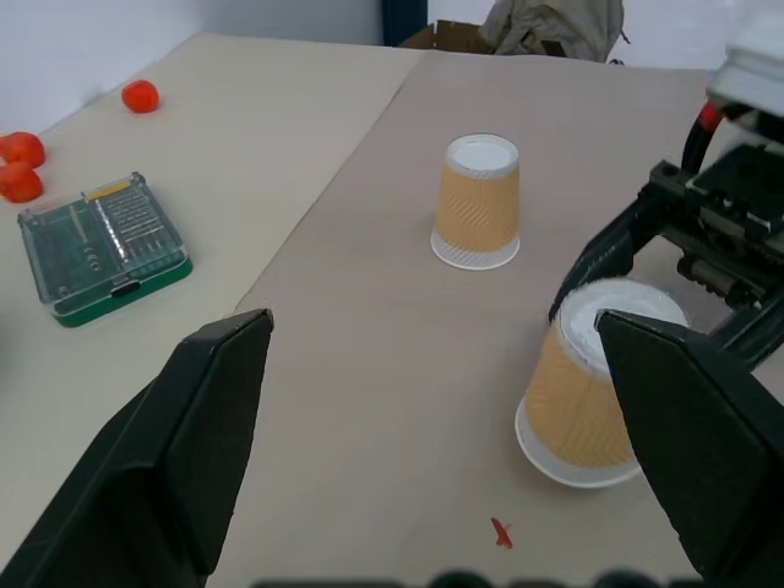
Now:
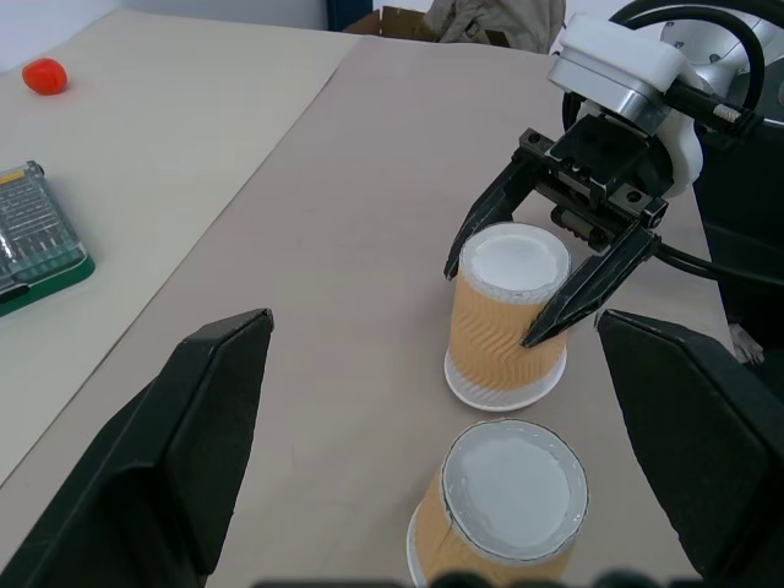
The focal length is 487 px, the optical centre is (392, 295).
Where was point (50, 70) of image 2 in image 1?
[145, 90]
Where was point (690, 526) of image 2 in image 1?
on the gripper
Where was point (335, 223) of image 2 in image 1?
[409, 229]
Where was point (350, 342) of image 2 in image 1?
[429, 338]
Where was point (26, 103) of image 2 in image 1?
[124, 121]
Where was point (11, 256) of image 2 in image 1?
[124, 256]
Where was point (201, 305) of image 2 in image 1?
[290, 302]
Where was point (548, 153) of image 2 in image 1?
moved
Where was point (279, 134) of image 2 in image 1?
[353, 145]
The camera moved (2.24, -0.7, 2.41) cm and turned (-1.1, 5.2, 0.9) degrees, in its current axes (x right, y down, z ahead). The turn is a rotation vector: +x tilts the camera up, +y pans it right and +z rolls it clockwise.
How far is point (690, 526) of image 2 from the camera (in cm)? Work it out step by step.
Same point in image 1: it moves with the camera, so can't triangulate
Estimated depth ≈ 7.1 cm
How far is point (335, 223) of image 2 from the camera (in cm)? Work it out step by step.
Same point in image 1: (409, 229)
Lens distortion: small
With the camera's turn undone = (409, 229) rotated by (1.1, -5.2, -0.9) degrees = (364, 219)
Disparity in x = 364 - 335 = 29 px
Pixels from centre = 364 - 392 = -28 px
Depth = (focal length · move right - pixels from centre · move ahead) / disparity = (487 · 2.24 - (-28) · 2.41) / 29 = (1090.88 - (-67.48)) / 29 = 1158.36 / 29 = 39.9 cm
